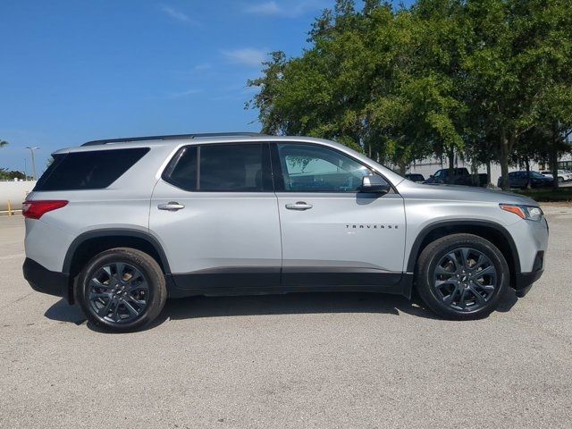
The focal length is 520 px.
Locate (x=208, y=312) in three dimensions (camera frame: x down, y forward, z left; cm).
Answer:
(107, 564, 84)

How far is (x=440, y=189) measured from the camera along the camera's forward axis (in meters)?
5.04

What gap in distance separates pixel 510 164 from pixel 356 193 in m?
41.0

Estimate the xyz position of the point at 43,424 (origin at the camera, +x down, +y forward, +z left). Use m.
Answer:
(1.36, 3.35, 1.57)

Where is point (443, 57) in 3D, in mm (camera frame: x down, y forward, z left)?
(-5710, 18797, -5743)

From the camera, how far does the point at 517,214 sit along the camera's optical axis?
4961 mm

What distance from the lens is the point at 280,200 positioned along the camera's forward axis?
4906 mm

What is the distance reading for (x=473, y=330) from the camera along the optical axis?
4777 mm

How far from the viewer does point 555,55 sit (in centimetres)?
1712

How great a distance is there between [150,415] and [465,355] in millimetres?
2487

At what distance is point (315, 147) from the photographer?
5168mm

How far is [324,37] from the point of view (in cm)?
2705

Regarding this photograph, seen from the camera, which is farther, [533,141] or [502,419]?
[533,141]

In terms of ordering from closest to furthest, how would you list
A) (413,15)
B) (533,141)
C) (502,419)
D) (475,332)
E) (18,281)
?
1. (502,419)
2. (475,332)
3. (18,281)
4. (413,15)
5. (533,141)

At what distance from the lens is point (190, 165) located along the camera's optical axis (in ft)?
16.7

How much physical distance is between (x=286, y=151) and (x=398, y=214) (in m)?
1.26

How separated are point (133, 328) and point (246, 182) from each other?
1.78m

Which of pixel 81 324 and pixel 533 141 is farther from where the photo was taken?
pixel 533 141

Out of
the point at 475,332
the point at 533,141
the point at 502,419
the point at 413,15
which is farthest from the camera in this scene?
the point at 533,141

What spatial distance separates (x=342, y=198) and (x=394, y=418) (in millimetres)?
2210

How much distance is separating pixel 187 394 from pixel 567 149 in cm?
3607

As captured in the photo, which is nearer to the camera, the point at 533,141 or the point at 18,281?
the point at 18,281

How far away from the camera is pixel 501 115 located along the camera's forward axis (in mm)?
19047
